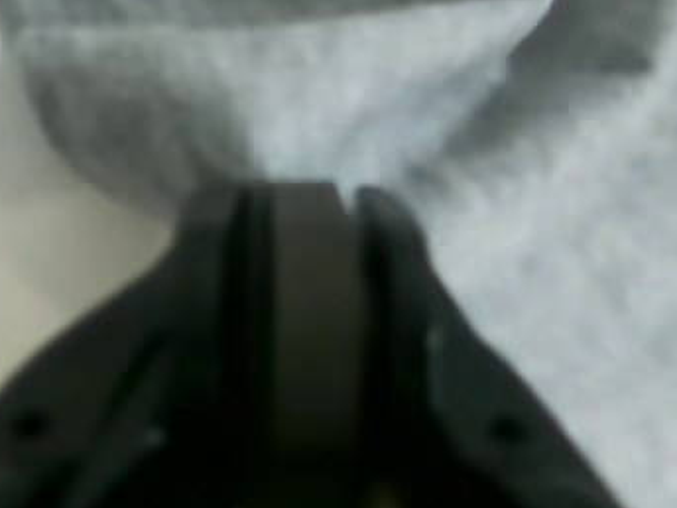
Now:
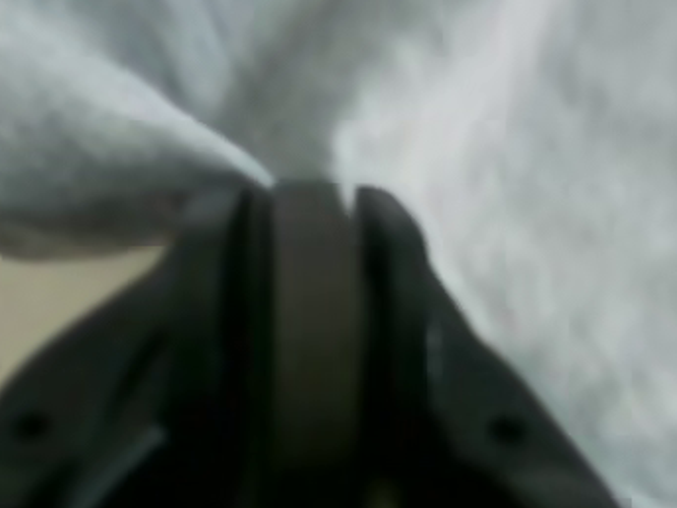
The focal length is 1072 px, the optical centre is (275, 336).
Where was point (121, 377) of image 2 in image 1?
on the gripper
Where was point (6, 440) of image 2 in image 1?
on the gripper
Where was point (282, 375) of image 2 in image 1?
on the gripper
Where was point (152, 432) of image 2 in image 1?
on the gripper
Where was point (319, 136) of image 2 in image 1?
out of view
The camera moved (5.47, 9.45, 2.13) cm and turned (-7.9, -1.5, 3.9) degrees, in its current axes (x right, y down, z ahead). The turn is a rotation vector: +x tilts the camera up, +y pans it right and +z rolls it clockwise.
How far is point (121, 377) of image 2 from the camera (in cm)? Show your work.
Match in image 1: it moves with the camera, so can't triangulate
Depth: about 9.2 cm
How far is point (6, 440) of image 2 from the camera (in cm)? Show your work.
Match in image 1: it moves with the camera, so can't triangulate
Depth: about 8.5 cm
